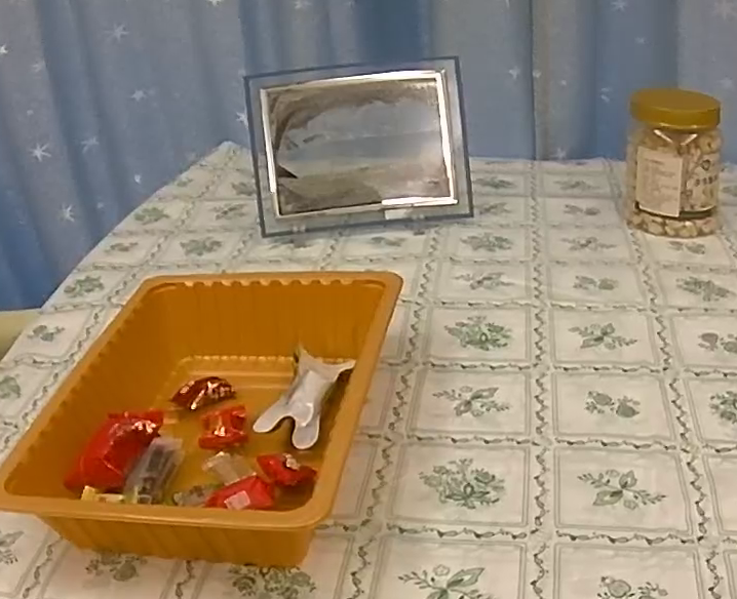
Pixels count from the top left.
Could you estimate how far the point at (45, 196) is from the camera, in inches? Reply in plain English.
The point at (45, 196) has a depth from the camera of 46.0 inches.
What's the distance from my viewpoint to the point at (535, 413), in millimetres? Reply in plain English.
The depth of the point at (535, 413) is 524 millimetres.
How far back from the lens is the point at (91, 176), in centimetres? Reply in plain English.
The point at (91, 176) sits 115.9 centimetres from the camera.
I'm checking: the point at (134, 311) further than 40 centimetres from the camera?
Yes.
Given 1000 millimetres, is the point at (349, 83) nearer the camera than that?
Yes.
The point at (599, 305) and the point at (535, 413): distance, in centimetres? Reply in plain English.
The distance from the point at (599, 305) to the point at (535, 413) is 16.1 centimetres.
